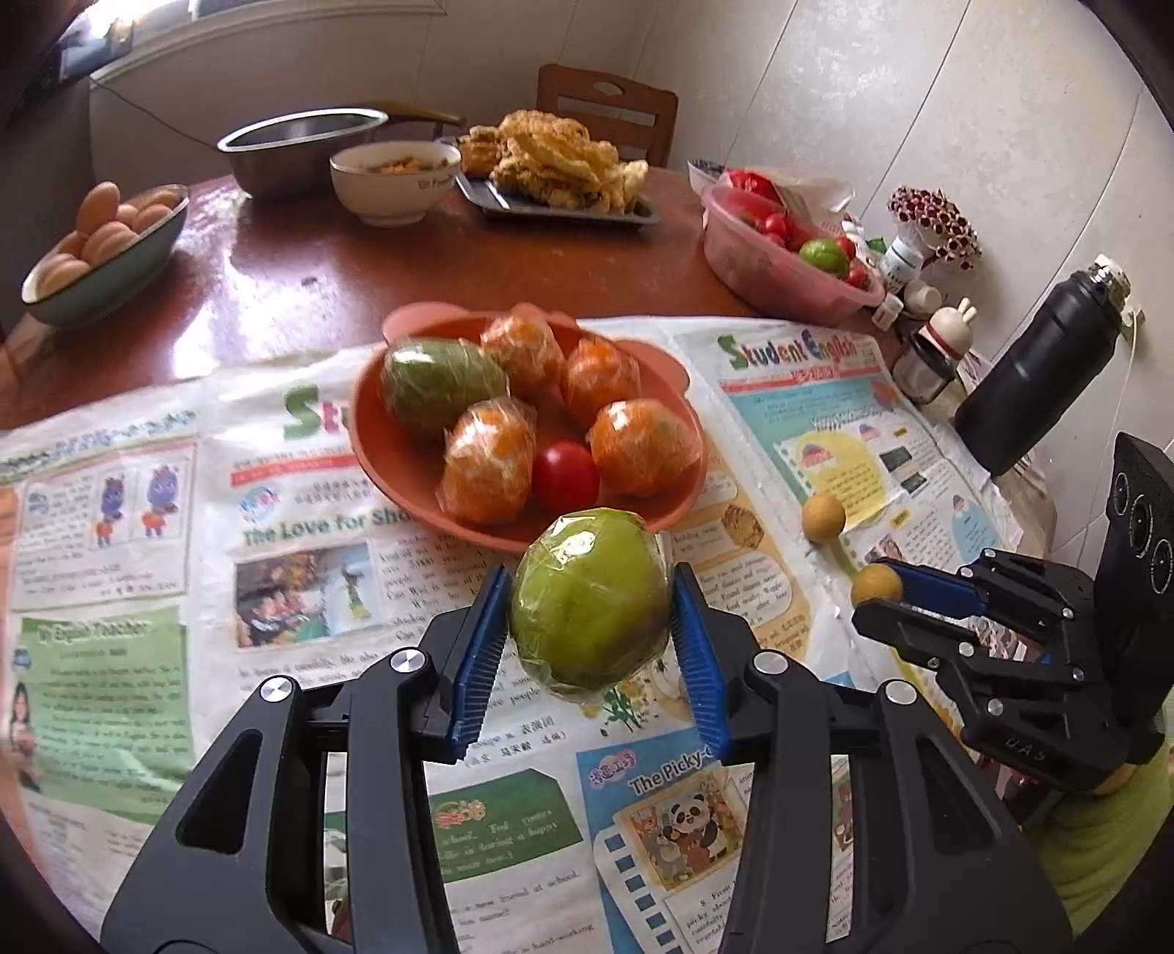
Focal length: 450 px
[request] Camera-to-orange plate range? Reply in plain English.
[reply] About 170 mm from the camera.
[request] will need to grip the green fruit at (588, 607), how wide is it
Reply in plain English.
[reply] Around 38 mm, I'd say.
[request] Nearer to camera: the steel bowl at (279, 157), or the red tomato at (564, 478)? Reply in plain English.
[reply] The red tomato is closest.
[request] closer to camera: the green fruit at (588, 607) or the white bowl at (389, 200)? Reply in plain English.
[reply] The green fruit is nearer the lens.
